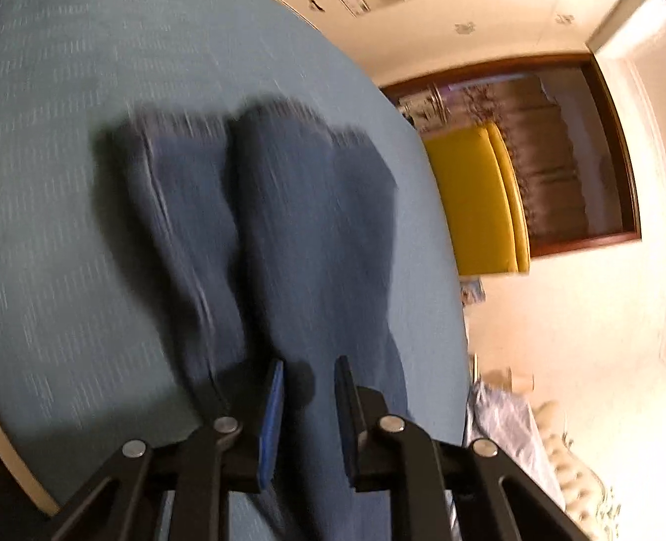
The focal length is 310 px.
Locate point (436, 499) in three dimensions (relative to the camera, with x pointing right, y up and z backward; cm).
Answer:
(2.3, -4.6, -4.7)

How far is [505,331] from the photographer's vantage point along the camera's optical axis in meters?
2.23

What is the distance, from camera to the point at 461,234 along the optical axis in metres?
1.60

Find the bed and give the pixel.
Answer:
(41, 263)

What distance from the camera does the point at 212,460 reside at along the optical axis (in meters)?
0.06

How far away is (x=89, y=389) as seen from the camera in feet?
0.22

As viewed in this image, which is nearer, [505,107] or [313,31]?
[313,31]

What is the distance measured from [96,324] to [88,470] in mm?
49

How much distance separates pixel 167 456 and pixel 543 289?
8.681 feet

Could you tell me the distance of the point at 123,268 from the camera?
88mm

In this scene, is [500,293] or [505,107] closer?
[500,293]

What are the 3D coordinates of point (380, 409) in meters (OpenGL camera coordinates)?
(0.015, -0.042, -0.086)

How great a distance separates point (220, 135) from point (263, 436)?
0.13 meters

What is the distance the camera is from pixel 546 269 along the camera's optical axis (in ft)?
6.58

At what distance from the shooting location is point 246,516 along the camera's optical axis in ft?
0.34

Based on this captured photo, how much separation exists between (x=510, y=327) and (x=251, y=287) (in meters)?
2.62

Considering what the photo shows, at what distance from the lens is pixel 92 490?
3.8cm

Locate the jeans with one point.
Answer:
(294, 243)

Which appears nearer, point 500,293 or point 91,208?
point 91,208
